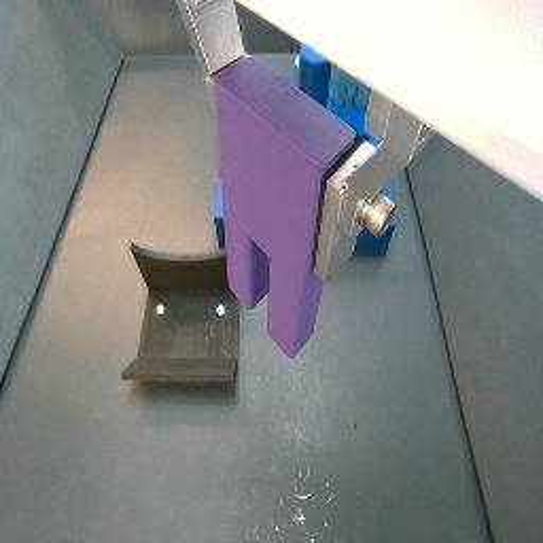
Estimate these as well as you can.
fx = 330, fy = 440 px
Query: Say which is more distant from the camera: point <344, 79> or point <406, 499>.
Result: point <344, 79>
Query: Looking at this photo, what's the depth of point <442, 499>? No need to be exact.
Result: approximately 33 cm
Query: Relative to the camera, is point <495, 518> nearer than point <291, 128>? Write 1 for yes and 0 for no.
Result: 0
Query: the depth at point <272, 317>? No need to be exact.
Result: approximately 17 cm
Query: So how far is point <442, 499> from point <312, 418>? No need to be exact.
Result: approximately 14 cm
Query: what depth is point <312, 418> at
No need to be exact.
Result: approximately 36 cm
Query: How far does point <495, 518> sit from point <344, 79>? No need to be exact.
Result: approximately 43 cm
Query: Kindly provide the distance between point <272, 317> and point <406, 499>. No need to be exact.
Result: approximately 26 cm
